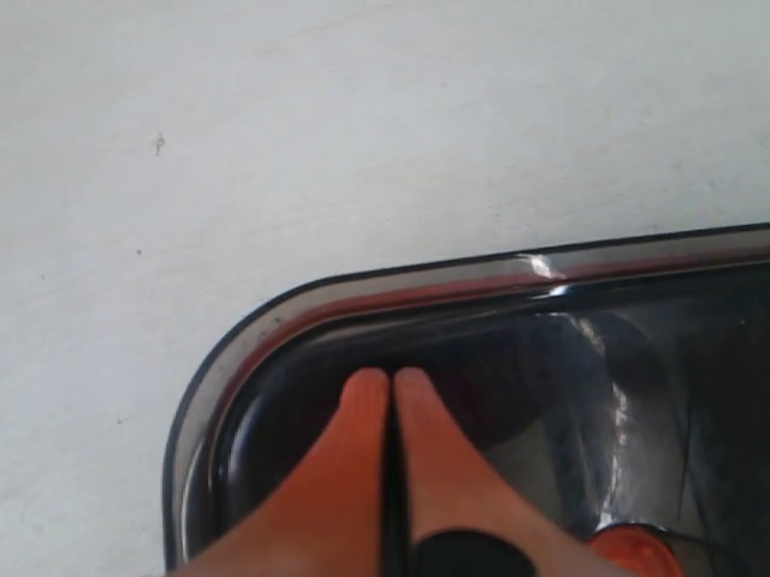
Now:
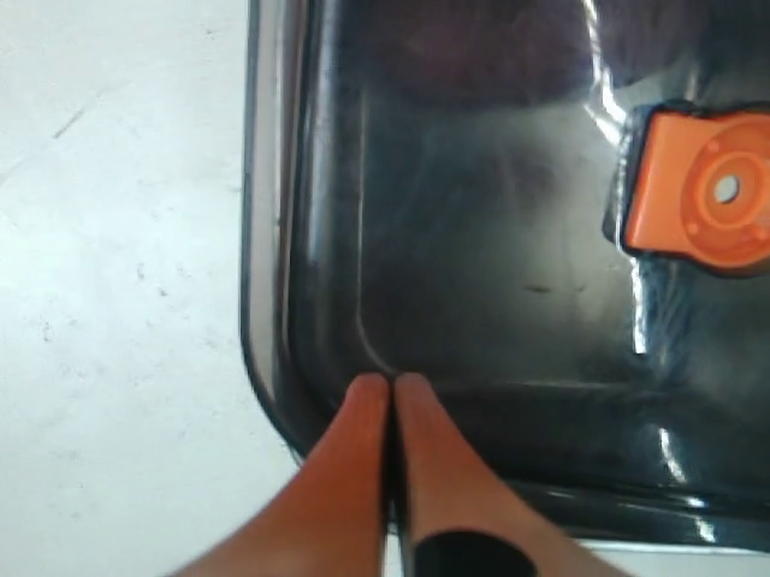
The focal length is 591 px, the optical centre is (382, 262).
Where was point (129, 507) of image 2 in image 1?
out of view
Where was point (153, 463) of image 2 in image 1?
out of view
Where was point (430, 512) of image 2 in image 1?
on the gripper
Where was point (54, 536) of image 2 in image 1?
out of view
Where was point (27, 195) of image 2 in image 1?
out of view
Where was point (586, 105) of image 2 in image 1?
hidden
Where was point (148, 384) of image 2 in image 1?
out of view
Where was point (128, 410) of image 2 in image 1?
out of view
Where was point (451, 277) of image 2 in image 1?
out of view
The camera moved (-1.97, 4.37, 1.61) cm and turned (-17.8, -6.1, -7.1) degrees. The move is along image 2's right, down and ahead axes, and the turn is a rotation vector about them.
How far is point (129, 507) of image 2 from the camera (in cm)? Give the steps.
Same point in image 1: out of view, so can't triangulate
Depth ≈ 19.0 cm
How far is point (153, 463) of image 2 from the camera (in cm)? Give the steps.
Same point in image 1: out of view, so can't triangulate
Depth ≈ 18.8 cm
